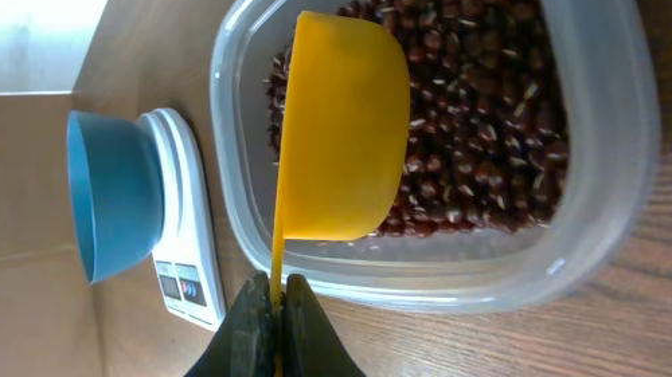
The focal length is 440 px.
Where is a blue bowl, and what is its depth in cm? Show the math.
Position in the image: (114, 167)
Edges: (106, 117), (127, 268)
Span in pixels = sqrt((127 - 106)**2 + (268 - 117)**2) = 152 px
Real span ~ 14.1 cm
Distance from the camera = focal length * real span / span in pixels = 440 * 14.1 / 152 = 40.8 cm
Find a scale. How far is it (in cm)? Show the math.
Position in the image: (183, 251)
Edges: (161, 109), (195, 324)
Span in pixels = sqrt((195 - 161)**2 + (324 - 109)**2) = 218 px
Real span ~ 21.7 cm
Distance from the camera = focal length * real span / span in pixels = 440 * 21.7 / 218 = 43.8 cm
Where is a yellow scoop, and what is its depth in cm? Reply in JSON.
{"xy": [344, 136], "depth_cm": 10.4}
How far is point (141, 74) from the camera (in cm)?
59.0
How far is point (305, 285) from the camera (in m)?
0.084
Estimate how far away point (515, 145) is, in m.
0.129
